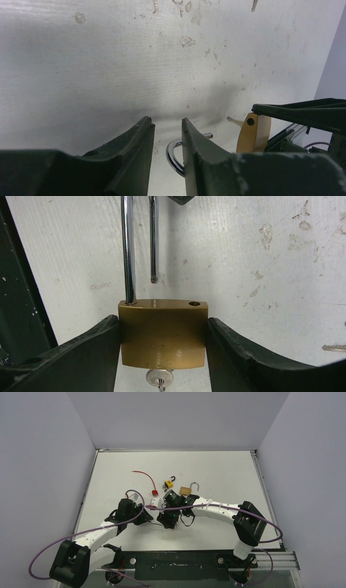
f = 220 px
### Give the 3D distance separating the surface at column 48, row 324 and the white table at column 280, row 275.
Around 240 mm

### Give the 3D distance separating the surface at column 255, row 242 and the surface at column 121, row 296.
Around 134 mm

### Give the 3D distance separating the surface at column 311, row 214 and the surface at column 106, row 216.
Around 178 mm

